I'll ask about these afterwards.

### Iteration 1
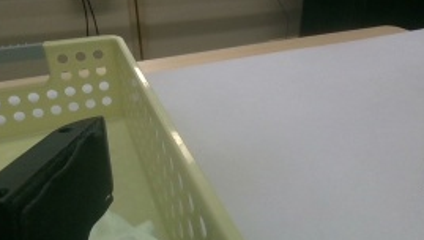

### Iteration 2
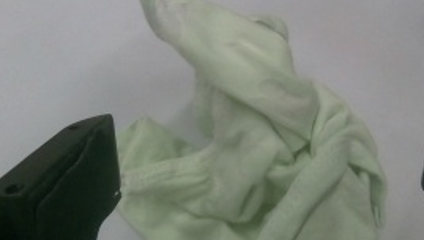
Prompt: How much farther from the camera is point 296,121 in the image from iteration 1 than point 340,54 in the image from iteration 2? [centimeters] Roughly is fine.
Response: 13 cm.


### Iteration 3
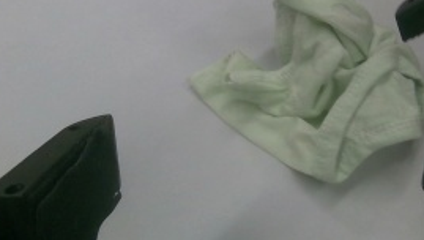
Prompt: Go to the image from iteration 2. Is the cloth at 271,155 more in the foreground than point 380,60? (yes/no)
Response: Yes.


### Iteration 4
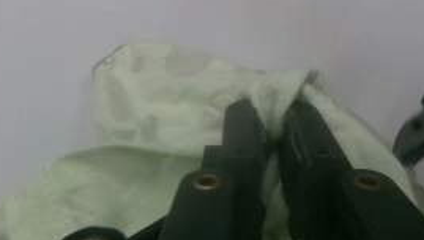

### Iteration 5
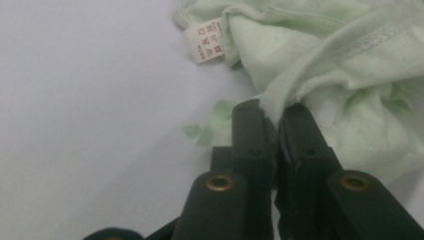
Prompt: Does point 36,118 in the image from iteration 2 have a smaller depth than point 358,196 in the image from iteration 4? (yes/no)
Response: No.

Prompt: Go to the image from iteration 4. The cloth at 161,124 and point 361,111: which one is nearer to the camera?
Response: The cloth at 161,124.

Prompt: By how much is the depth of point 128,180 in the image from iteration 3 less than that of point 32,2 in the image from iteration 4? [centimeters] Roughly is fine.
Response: 6 cm.

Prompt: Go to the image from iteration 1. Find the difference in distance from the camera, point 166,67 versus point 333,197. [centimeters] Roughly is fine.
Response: 27 cm.

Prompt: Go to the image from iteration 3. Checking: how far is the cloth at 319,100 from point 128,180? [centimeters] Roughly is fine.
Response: 11 cm.

